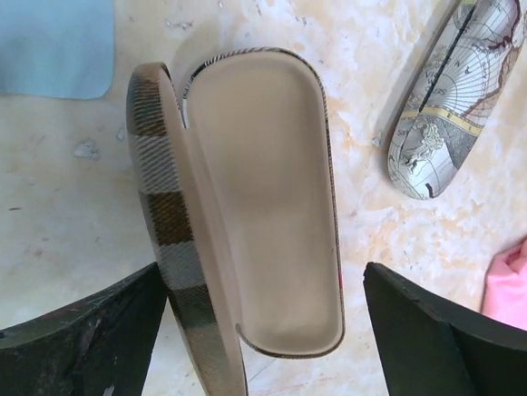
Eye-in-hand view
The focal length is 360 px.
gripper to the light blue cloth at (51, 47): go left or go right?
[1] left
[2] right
1
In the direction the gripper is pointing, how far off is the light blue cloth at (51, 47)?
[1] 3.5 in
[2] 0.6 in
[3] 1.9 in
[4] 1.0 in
3
